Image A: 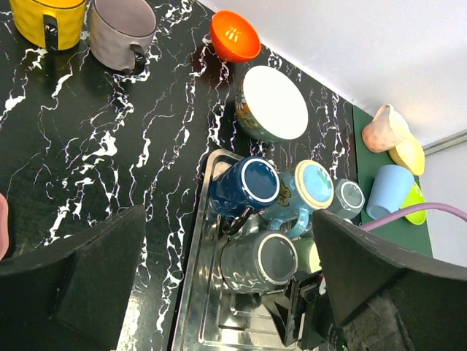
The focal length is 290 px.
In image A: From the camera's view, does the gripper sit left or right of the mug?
Right.

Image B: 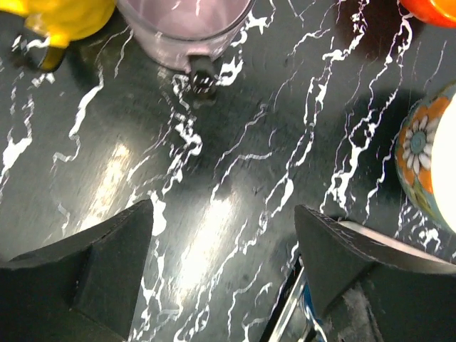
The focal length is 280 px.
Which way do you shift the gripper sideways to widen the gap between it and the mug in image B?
Left.

